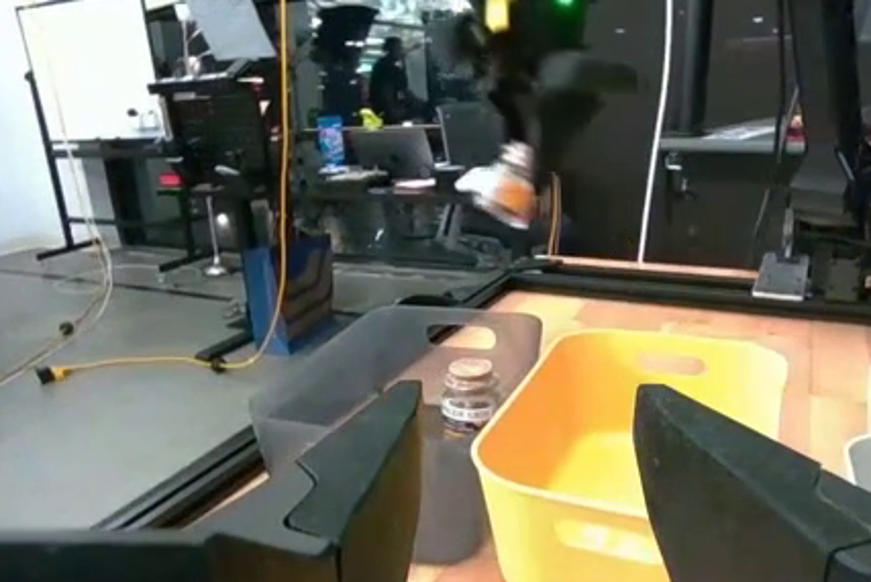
[request] What's the distance between the gripper's fingertips and the jar at (470, 403)? (Unit: metres) Answer in a sentence.
[reply] The Euclidean distance from the gripper fingertips to the jar at (470, 403) is 0.343 m.
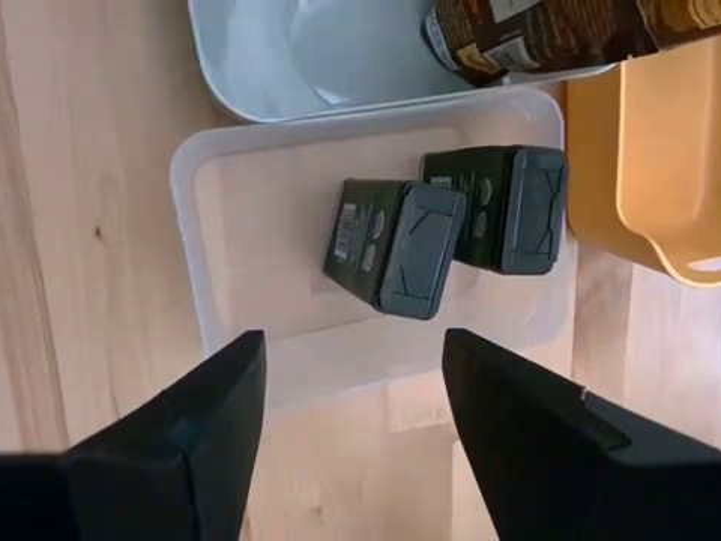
[request] What's the distance between the gripper's fingertips and the yellow tray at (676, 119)? (Unit: metres) Answer in a sentence.
[reply] The Euclidean distance from the gripper fingertips to the yellow tray is 0.343 m.
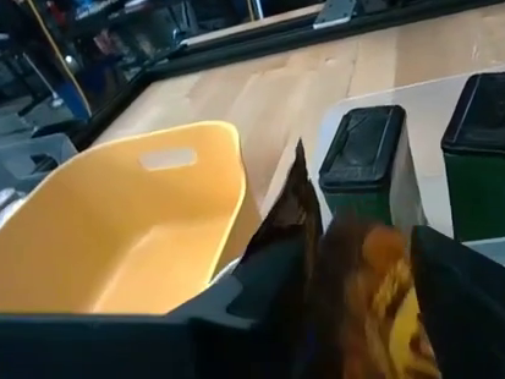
[request] What's the distance between the gripper's fingertips and the yellow tray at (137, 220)? (Unit: metres) Answer in a sentence.
[reply] The Euclidean distance from the gripper fingertips to the yellow tray is 0.239 m.
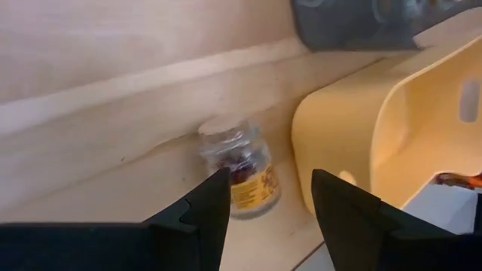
[request] What's the distance between the gripper's fingertips and the jar? (Unit: metres) Answer in a sentence.
[reply] The Euclidean distance from the gripper fingertips to the jar is 0.035 m.
